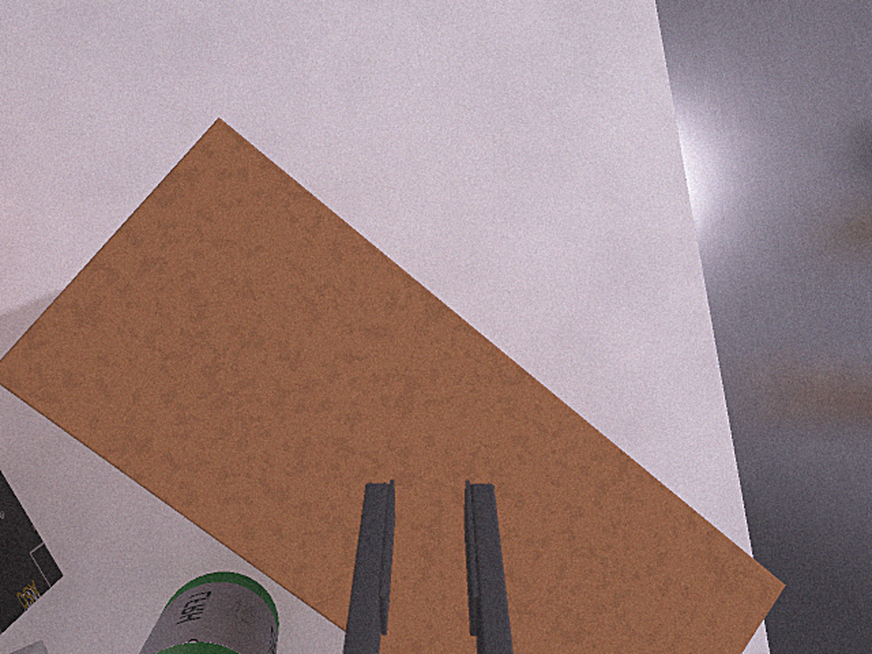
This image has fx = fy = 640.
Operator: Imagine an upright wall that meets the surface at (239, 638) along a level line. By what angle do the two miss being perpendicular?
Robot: Roughly 90 deg.
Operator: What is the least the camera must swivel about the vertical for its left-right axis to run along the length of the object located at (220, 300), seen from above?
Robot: Roughly 39 deg.
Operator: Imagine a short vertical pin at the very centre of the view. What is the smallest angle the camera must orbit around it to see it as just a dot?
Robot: Roughly 11 deg.
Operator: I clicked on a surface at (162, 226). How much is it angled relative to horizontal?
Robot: Roughly 0 deg.
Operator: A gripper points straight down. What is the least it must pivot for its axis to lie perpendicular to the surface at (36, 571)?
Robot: Roughly 90 deg.
